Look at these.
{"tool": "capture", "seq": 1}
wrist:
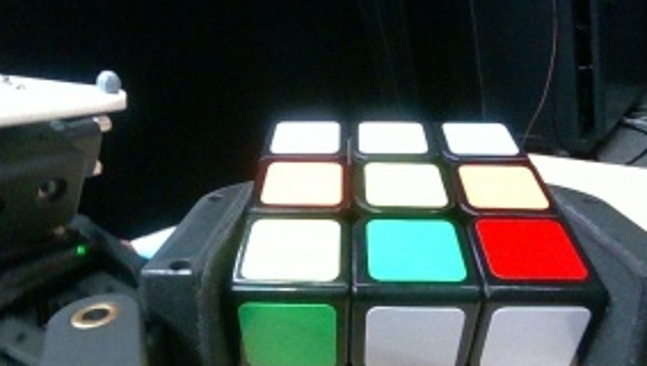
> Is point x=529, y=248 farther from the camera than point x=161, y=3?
No
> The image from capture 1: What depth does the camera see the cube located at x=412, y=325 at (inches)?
About 3.0 inches
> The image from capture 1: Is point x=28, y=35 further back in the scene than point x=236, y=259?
Yes
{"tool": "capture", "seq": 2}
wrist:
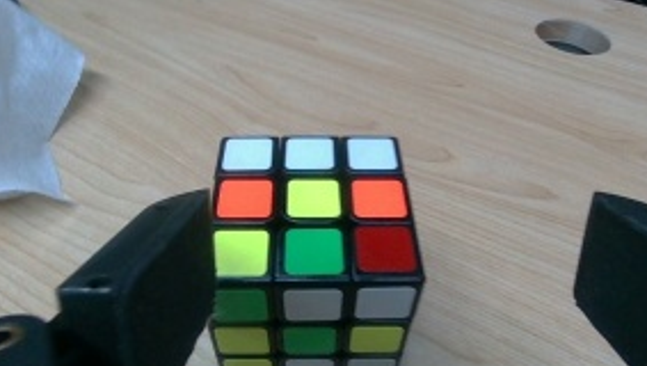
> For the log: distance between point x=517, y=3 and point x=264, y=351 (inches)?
About 13.1 inches
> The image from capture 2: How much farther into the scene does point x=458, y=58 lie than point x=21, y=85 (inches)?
About 3.2 inches
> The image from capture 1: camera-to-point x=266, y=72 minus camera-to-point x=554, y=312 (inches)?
About 46.8 inches
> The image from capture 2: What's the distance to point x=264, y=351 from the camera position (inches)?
About 5.6 inches
